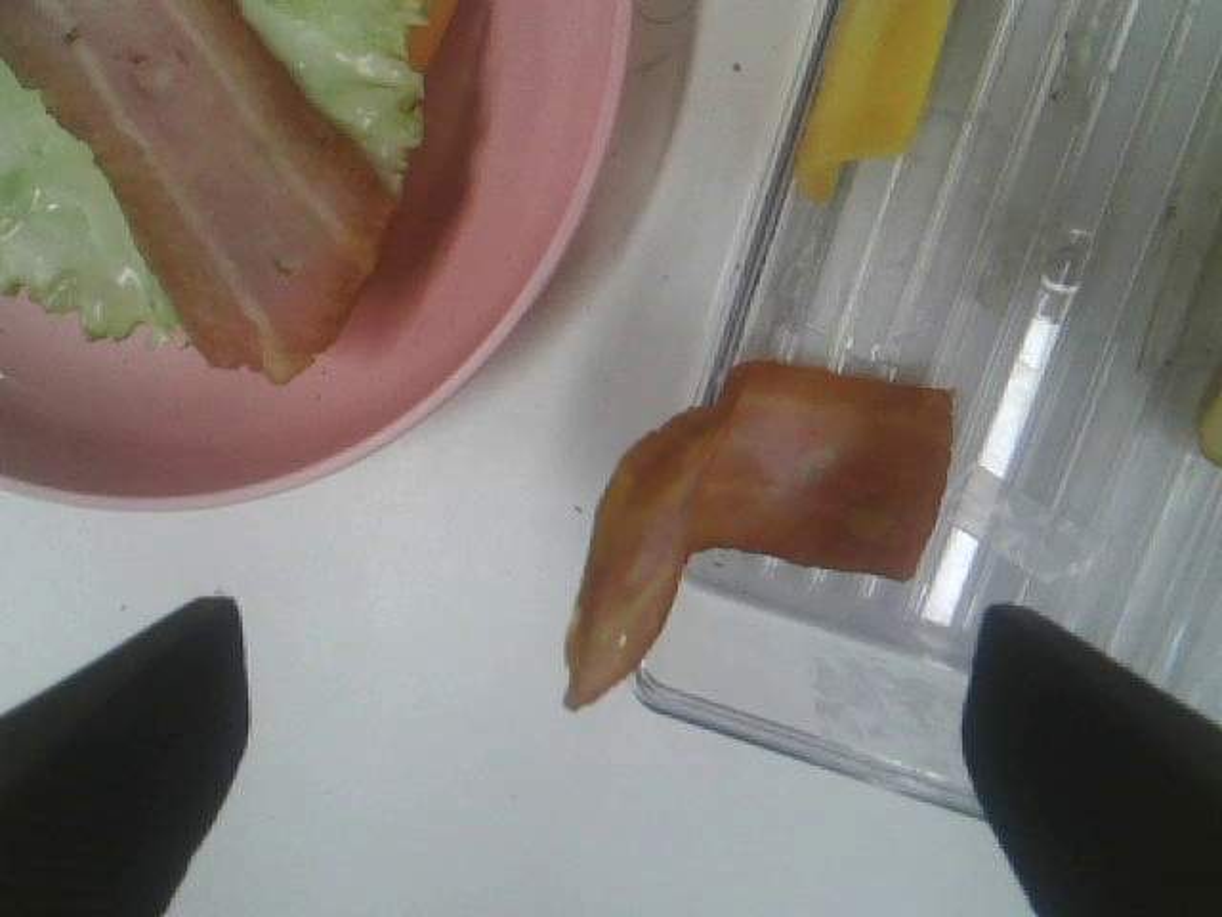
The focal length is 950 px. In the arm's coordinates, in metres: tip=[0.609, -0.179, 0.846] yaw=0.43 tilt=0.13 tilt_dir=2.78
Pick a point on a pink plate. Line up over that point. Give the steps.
Pink plate: pixel (107, 425)
Going straight down, the gripper lands at: (622, 597)
Error right in the image ~ -0.117 m
Error up in the image ~ 0.003 m
Image right, in the arm's axes = (cos(yaw), sin(yaw)) = (cos(0.43), sin(0.43)) = (0.909, 0.417)
Image up, in the arm's axes = (-sin(yaw), cos(yaw)) = (-0.417, 0.909)
Move = error right * image right + error up * image up = -0.117 * (0.909, 0.417) + 0.003 * (-0.417, 0.909) = (-0.108, -0.046) m
New position = tip + move = (0.609, -0.179) + (-0.108, -0.046) = (0.501, -0.225) m
Length of the move = sqrt((-0.108)**2 + (-0.046)**2) = 0.117 m
Lined up before moving (within 0.02 m)? 0.117 >= 0.02, so no
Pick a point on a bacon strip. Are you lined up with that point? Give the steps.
Bacon strip: pixel (256, 209)
Going straight down, the gripper lands at: (622, 597)
Error right in the image ~ -0.074 m
Error up in the image ~ 0.052 m
Image right, in the arm's axes = (cos(yaw), sin(yaw)) = (cos(0.43), sin(0.43)) = (0.909, 0.417)
Image up, in the arm's axes = (-sin(yaw), cos(yaw)) = (-0.417, 0.909)
Move = error right * image right + error up * image up = -0.074 * (0.909, 0.417) + 0.052 * (-0.417, 0.909) = (-0.089, 0.016) m
New position = tip + move = (0.609, -0.179) + (-0.089, 0.016) = (0.520, -0.163) m
Length of the move = sqrt((-0.089)**2 + 0.016**2) = 0.090 m
Lined up (within 0.02 m)? 0.090 >= 0.02, so no
